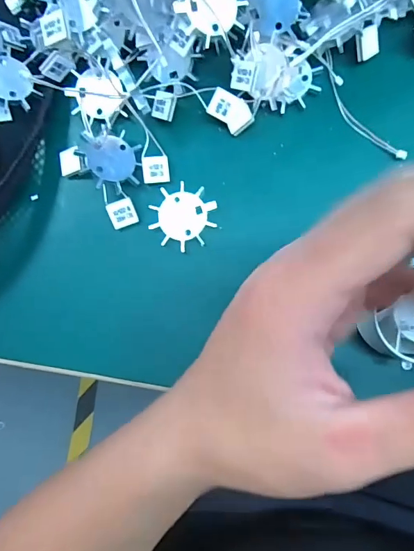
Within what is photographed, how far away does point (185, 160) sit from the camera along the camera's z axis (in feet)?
0.835

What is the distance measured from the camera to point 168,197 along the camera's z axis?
0.253m

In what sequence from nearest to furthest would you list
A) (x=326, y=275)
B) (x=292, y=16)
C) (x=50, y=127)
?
(x=326, y=275)
(x=292, y=16)
(x=50, y=127)

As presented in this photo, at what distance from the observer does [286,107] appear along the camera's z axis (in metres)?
0.250

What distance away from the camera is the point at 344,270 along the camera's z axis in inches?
4.69

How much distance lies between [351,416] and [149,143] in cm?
19.3

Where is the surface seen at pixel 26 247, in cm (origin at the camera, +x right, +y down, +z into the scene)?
(-11.5, -1.8, 26.5)

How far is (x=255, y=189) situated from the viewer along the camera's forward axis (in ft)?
0.833

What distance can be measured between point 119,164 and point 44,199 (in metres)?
0.058

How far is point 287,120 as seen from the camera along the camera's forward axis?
25.3 cm

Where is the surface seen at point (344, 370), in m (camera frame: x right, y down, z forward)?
(0.079, 0.055, 0.241)

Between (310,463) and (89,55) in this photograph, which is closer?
(310,463)

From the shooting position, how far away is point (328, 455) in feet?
0.420

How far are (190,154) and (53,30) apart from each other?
0.328 feet

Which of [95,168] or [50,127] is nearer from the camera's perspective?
[95,168]

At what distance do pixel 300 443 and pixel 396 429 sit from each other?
2.9cm

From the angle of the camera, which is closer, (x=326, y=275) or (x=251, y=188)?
(x=326, y=275)

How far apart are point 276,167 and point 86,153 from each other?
11.3 cm

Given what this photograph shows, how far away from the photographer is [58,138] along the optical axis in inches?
10.63

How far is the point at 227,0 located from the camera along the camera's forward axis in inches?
8.93

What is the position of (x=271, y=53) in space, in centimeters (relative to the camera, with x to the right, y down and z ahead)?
(3.7, -12.7, 23.9)

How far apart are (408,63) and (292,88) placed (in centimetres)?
7.1

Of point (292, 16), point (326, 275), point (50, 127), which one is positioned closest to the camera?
point (326, 275)
